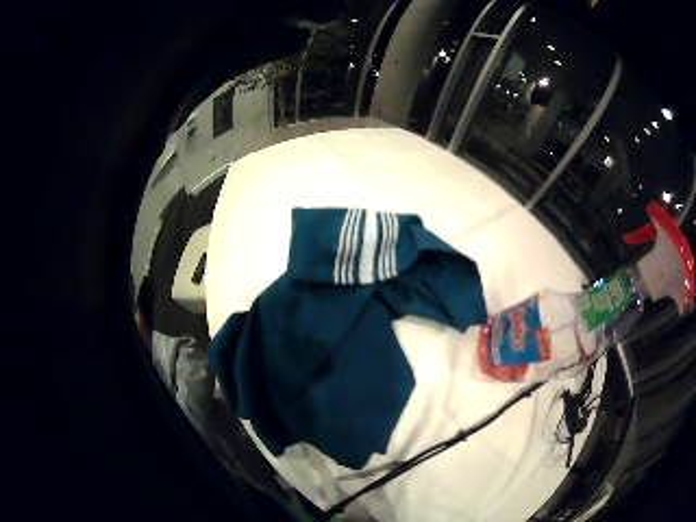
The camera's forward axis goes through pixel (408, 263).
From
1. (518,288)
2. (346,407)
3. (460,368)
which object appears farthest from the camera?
(518,288)

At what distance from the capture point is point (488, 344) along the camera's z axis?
0.213 metres

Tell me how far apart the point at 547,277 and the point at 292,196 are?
2.100 feet

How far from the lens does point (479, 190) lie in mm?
541

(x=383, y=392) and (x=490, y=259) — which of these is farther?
(x=490, y=259)

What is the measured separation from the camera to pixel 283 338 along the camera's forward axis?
0.163m

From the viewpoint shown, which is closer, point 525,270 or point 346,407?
point 346,407

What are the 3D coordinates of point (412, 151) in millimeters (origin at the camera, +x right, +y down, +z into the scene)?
(16, -443, 615)

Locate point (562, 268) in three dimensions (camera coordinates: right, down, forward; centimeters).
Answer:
(49.8, 1.8, 43.3)

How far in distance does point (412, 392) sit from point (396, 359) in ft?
0.153

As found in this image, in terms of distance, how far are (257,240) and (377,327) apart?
25.1 centimetres

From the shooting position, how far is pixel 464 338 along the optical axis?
24.0 centimetres

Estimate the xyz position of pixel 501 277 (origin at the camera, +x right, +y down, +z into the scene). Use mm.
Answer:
(187, 28, 326)

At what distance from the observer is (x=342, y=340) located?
18.4 cm

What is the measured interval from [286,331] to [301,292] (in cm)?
5.3

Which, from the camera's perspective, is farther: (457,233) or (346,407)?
(457,233)

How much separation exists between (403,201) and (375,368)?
1.074 feet

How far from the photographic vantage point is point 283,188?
0.319m

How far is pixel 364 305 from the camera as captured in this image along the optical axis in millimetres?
213

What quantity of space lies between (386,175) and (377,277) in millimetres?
331

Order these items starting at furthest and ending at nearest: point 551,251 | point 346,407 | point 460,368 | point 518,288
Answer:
point 551,251, point 518,288, point 460,368, point 346,407

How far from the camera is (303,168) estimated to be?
0.381m

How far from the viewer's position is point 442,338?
234mm
